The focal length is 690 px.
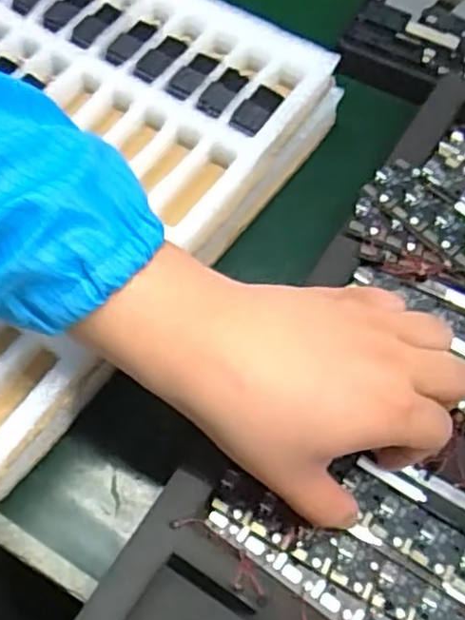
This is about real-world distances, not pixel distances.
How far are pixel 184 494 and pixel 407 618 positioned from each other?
4.83 inches

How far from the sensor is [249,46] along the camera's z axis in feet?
1.495

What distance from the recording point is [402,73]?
522 millimetres

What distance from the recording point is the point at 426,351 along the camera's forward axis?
333 mm

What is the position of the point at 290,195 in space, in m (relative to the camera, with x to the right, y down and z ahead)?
(0.036, -0.075, 0.475)

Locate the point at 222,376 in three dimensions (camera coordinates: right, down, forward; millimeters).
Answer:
(-5, 28, 284)

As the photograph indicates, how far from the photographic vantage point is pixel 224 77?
0.439 m

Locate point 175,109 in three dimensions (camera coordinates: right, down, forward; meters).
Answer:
(-0.036, -0.117, 0.418)

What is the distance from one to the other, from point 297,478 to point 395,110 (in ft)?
0.996

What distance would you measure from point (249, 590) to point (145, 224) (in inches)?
6.95

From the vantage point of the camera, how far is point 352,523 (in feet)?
1.147

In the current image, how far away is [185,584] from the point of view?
1.111ft

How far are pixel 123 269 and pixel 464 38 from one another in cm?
38.5

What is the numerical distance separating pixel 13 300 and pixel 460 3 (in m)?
0.447

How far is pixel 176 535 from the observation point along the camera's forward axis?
1.081ft

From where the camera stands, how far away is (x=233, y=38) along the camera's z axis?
45.9 cm

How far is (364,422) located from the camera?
29.5cm
